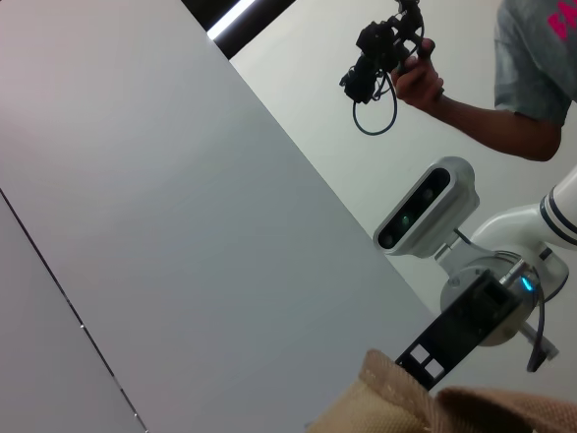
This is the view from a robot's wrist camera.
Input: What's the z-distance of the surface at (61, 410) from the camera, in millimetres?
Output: Approximately 717 mm
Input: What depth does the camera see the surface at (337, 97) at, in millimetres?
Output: Approximately 2412 mm
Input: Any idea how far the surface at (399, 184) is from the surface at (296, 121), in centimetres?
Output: Approximately 52.3 cm
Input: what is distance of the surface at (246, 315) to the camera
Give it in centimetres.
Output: Approximately 82.4 cm
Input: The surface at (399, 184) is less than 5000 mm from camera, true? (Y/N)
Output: Y
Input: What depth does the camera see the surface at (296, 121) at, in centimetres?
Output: Approximately 247.4 cm
